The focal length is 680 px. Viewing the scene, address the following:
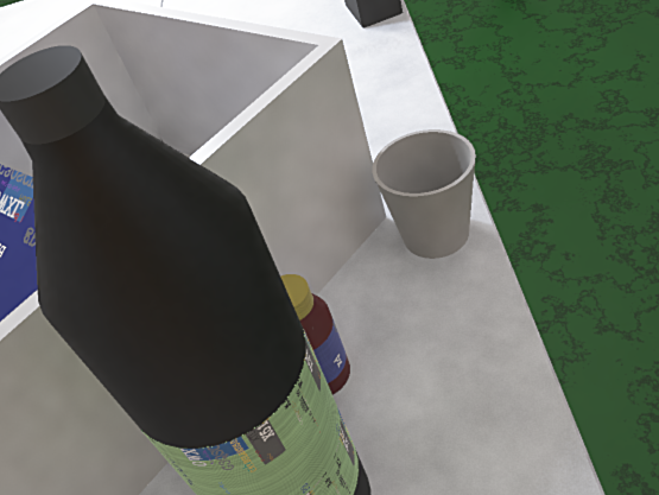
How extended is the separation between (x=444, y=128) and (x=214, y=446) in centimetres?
44.5

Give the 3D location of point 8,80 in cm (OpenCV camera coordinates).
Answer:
(-9.9, -5.2, 20.9)

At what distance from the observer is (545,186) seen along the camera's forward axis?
1.58 meters

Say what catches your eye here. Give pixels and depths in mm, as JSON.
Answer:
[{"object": "cup", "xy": [426, 171], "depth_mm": 548}, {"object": "bottle", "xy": [181, 312], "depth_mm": 232}]

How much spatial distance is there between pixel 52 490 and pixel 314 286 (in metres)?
0.23

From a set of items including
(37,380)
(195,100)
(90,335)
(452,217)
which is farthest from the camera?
(195,100)

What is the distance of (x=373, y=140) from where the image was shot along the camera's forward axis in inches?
26.18

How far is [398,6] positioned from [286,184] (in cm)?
43.6

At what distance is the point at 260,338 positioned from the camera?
0.870 ft

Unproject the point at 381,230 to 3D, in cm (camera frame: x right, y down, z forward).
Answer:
(4.4, -1.4, 57.5)

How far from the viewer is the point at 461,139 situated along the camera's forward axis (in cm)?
51.1

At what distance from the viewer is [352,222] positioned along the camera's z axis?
548 mm

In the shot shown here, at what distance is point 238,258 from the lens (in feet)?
0.80

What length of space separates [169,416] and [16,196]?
25.6 cm

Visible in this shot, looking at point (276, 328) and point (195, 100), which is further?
point (195, 100)

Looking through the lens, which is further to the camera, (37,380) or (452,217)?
(452,217)

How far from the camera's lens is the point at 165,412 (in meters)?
0.27

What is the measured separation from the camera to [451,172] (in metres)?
0.54
